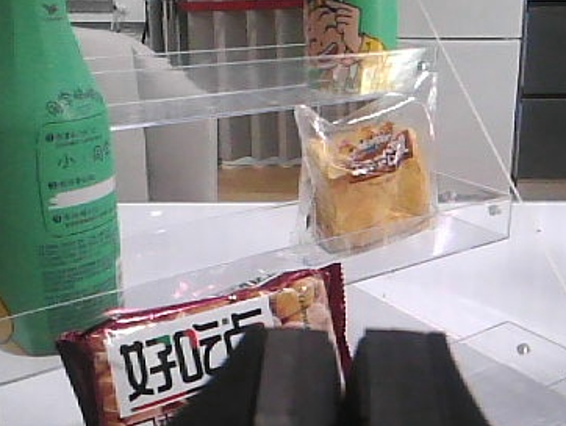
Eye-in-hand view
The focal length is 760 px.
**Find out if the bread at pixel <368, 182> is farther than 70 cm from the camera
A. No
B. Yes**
A.

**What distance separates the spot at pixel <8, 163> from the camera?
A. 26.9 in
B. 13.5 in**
B.

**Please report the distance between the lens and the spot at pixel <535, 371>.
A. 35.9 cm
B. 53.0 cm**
B.

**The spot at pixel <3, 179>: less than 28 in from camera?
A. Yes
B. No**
A.

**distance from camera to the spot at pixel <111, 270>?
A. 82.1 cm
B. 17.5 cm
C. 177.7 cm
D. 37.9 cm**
D.

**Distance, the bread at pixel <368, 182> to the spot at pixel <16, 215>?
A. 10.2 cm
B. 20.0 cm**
B.

